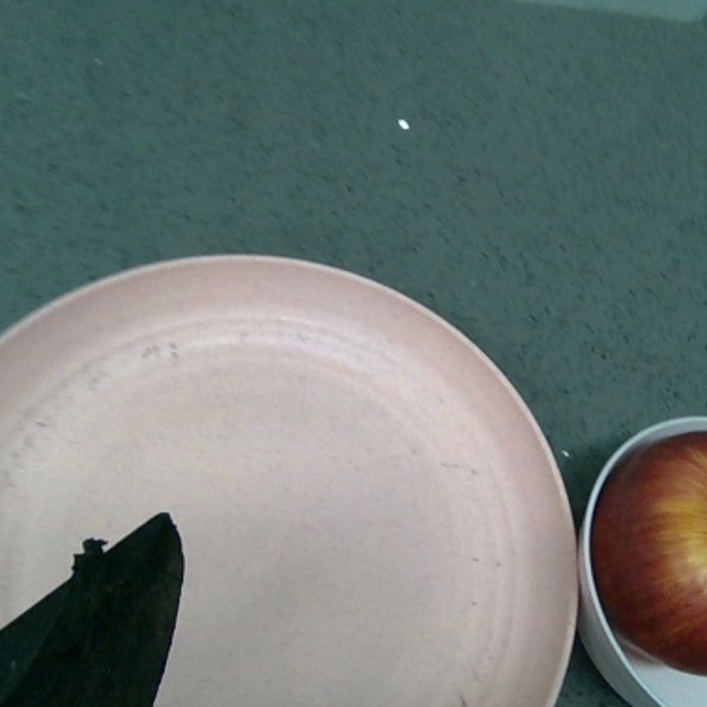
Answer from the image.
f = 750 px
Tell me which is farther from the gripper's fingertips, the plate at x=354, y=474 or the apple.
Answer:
plate
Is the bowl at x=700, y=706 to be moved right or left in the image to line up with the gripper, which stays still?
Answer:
left
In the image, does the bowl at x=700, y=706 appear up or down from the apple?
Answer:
down
